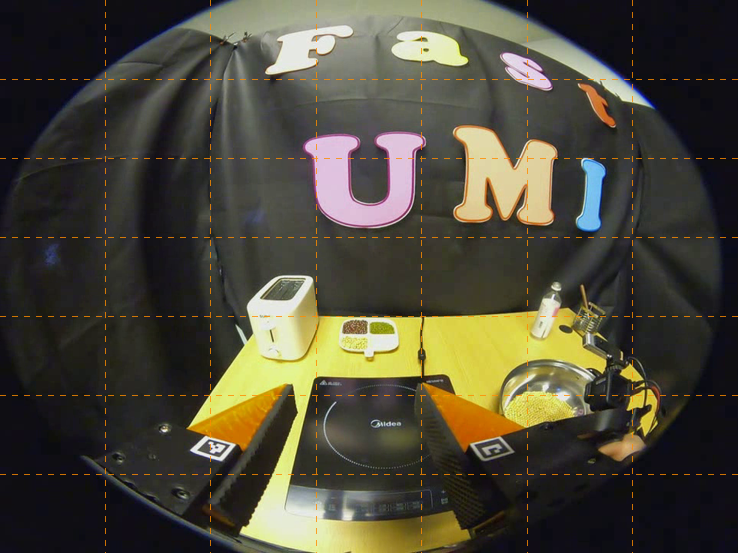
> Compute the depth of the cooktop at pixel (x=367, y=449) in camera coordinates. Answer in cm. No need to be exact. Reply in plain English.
The depth is 27 cm.
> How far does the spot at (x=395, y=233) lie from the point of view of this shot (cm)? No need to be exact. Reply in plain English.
It's 64 cm away.
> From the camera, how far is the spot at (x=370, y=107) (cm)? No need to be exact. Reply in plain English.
Somewhere near 50 cm.
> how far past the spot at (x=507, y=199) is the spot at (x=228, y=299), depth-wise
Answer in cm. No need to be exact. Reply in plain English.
by 20 cm
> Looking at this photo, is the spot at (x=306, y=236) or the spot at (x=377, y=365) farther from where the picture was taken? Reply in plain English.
The spot at (x=306, y=236) is deeper.
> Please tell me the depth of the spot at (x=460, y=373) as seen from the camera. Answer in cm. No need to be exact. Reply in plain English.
Its depth is about 49 cm.
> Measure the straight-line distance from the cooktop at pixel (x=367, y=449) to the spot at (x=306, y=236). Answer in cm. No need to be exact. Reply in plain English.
Just about 60 cm.
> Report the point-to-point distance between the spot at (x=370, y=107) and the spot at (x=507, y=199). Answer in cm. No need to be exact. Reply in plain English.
The distance is about 45 cm.
